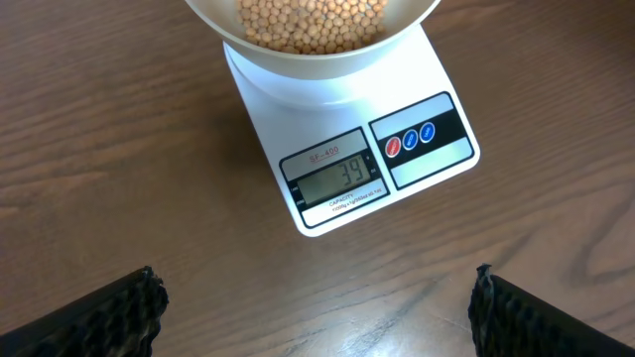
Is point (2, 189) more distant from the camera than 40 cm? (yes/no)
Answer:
No.
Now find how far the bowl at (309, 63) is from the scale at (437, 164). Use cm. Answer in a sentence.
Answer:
The distance from the scale at (437, 164) to the bowl at (309, 63) is 13.1 cm.
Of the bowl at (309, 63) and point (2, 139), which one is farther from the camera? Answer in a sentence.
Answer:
Of point (2, 139) and the bowl at (309, 63), the one farther from the camera is point (2, 139).
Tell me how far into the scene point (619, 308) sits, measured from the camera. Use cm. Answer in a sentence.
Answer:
In this image, the depth of point (619, 308) is roughly 24.5 cm.
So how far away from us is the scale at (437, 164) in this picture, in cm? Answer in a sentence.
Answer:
From the lens, the scale at (437, 164) is about 24.5 cm away.
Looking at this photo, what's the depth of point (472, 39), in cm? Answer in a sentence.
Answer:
The distance between the lens and point (472, 39) is 27.9 cm.
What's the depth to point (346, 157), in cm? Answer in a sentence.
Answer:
Looking through the camera, point (346, 157) is about 24.2 cm away.
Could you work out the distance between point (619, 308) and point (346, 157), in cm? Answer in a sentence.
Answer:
A string stretched from point (619, 308) to point (346, 157) would measure 24.0 cm.
